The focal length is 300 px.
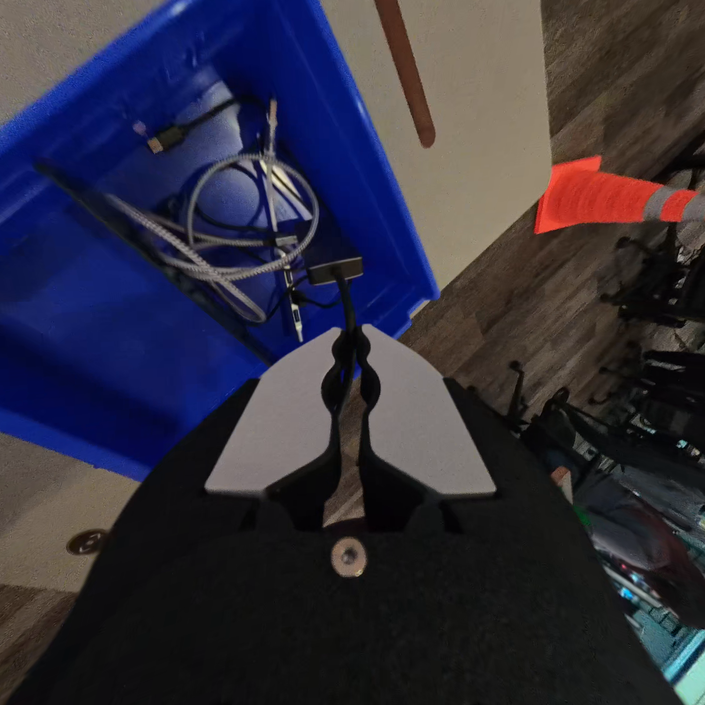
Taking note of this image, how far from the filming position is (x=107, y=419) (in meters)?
0.247

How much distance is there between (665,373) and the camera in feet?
8.628

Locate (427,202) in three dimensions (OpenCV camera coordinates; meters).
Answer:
(0.084, -0.166, 0.328)

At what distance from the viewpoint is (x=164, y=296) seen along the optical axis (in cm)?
24.4

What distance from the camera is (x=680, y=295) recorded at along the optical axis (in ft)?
6.148

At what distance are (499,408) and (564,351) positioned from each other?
694 millimetres

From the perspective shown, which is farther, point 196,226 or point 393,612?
point 196,226

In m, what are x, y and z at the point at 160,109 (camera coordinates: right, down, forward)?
(-0.116, -0.147, 0.179)

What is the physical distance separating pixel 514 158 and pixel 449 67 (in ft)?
0.447

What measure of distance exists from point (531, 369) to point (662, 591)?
1.233 meters

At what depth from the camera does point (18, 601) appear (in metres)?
1.069

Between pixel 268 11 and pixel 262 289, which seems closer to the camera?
pixel 268 11

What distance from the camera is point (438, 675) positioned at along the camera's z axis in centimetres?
3.8

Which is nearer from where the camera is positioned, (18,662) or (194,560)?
(194,560)

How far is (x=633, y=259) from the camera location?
2139mm

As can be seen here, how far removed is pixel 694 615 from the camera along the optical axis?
47.96 inches

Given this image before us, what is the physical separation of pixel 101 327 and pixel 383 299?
231mm

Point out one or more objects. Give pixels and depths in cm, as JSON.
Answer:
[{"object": "black USB plug", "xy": [166, 139], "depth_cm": 19.9}, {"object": "slim white hub", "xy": [295, 309], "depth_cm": 28.3}, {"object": "orange cone", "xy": [610, 198], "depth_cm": 121.4}, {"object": "small dark USB hub", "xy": [335, 270], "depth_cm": 17.6}, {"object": "blue bin", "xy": [343, 126], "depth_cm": 18.2}]
